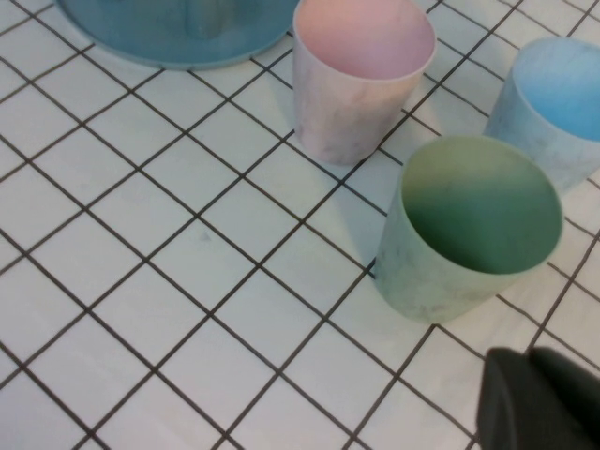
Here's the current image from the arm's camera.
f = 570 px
Can you tell how far the spot at (176, 328) is from the camera, in cm? Just the number. -> 29.7
depth from camera for the spot at (381, 230)
Measure in cm. Just the number. -> 34.3
The spot at (217, 49) is less than 70 cm from camera, true? Answer yes or no. -> Yes
Which has the lower depth value, the spot at (412, 436) or the spot at (316, 227)? -> spot at (412, 436)
